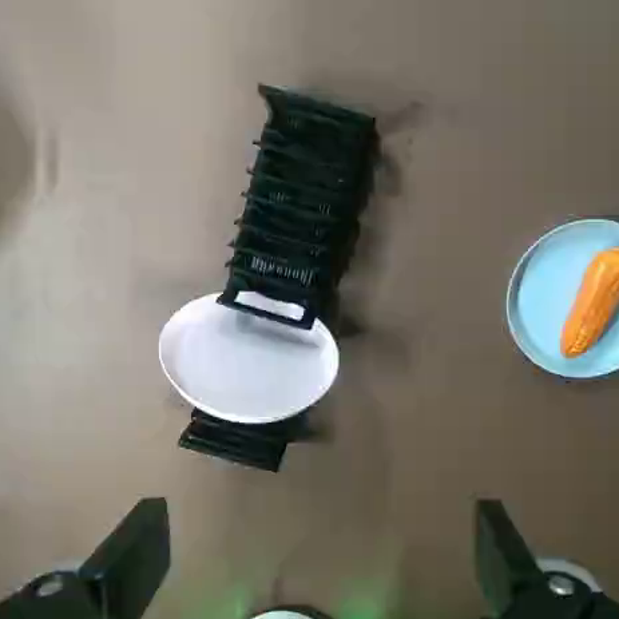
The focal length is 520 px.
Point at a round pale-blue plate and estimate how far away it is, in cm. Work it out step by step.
Position in the image: (546, 280)
Endpoints: (588, 219), (588, 377)
Apparent size = 377 - 219 = 158 px
Actual size ≈ 18.6 cm
Distance = focal length × actual size / apparent size = 520 × 18.6 / 158 = 61.2 cm
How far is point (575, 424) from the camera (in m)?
0.648
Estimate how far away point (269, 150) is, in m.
0.557
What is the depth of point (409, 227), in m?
0.603
